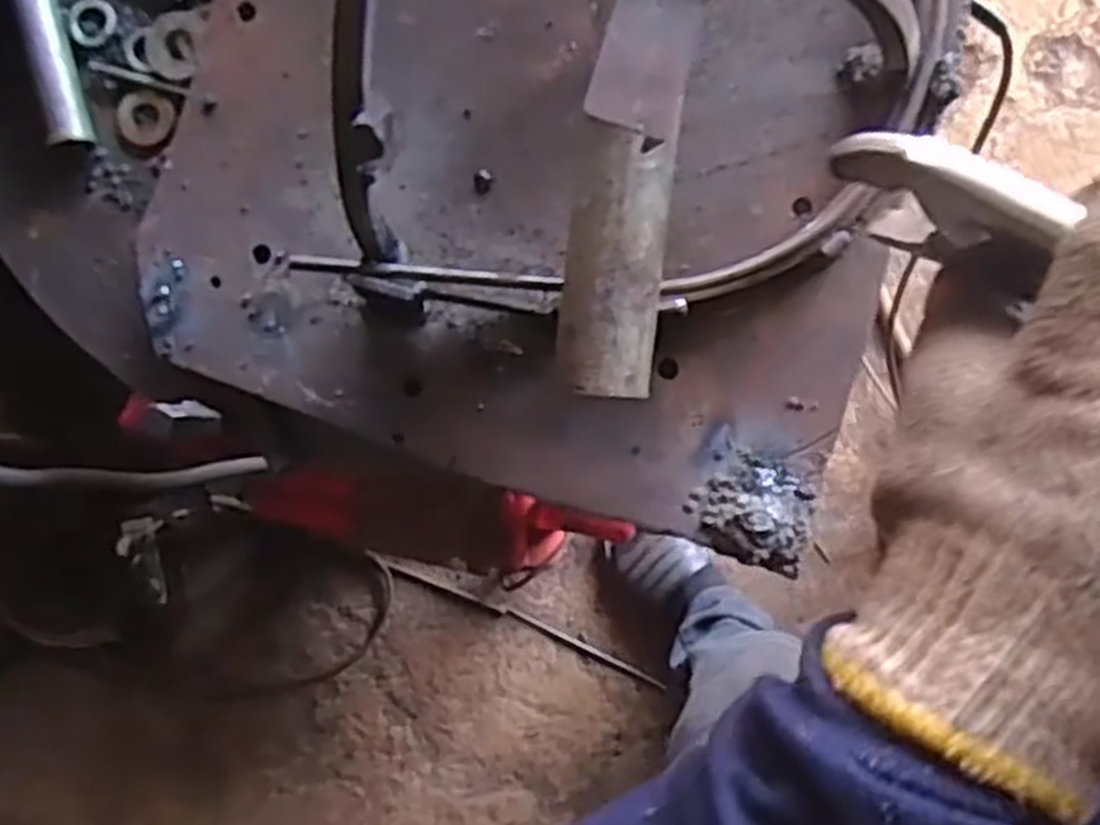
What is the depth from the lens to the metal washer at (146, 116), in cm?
41.3
